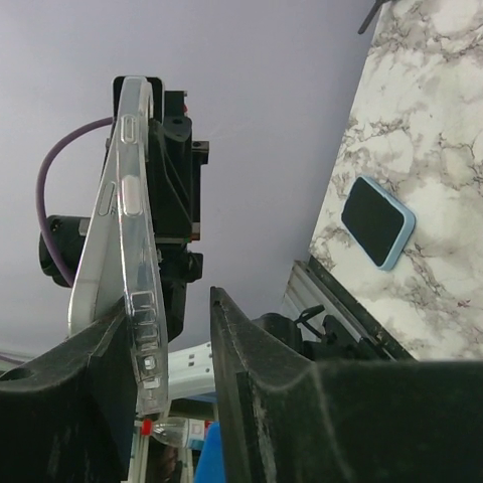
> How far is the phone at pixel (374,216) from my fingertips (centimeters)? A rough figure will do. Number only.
42
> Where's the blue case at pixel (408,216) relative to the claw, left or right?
right
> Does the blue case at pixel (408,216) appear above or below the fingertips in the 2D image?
above
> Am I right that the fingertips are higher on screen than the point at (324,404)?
yes
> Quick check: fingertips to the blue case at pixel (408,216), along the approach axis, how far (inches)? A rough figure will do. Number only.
9
